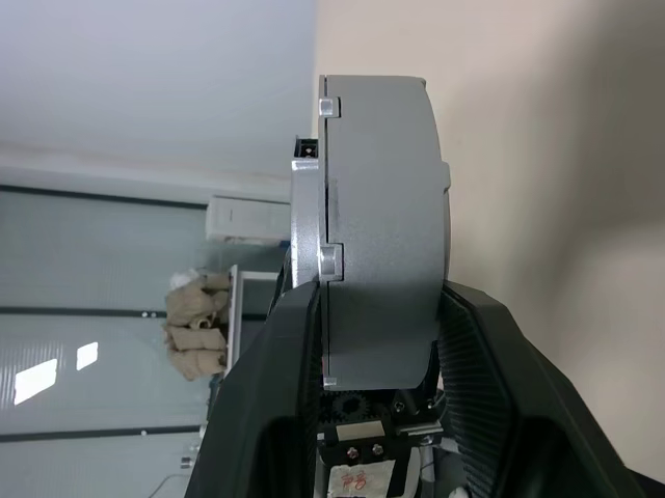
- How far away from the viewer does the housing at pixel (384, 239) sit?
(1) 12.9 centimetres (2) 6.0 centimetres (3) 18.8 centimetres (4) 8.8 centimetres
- (4)
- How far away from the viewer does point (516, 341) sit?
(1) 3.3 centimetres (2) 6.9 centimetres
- (2)
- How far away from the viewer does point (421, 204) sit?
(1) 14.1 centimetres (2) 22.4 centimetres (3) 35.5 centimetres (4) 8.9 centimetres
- (4)
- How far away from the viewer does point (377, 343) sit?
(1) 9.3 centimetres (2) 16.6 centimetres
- (1)
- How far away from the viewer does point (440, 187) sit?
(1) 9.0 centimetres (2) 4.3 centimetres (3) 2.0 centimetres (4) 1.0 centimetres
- (1)
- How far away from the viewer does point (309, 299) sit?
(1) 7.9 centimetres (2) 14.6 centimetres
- (1)
